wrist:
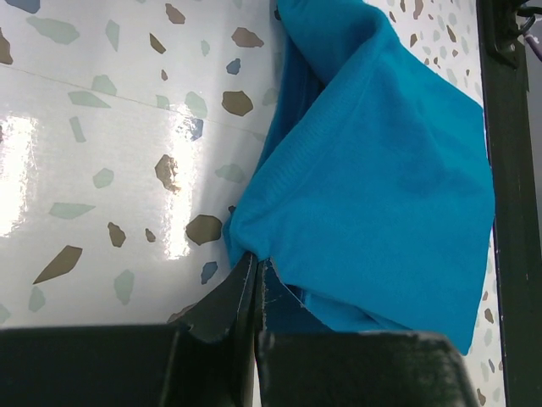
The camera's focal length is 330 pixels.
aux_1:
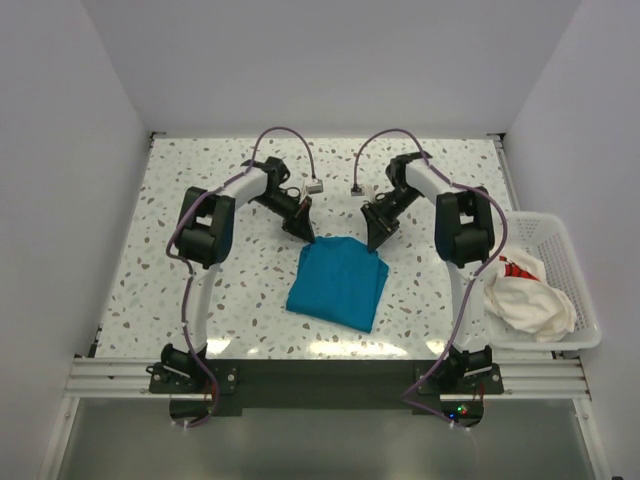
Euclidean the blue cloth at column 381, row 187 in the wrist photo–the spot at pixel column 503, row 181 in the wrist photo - 25.6 cm.
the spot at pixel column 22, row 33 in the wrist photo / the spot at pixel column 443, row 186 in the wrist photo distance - 23.7 cm.
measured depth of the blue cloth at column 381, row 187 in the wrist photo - 19.8 cm.
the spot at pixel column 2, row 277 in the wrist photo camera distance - 11.6 cm.
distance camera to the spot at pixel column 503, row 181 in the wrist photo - 36.6 cm.
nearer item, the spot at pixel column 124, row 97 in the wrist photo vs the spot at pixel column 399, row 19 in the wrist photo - The spot at pixel column 124, row 97 in the wrist photo.
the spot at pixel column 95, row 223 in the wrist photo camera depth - 13.4 cm.
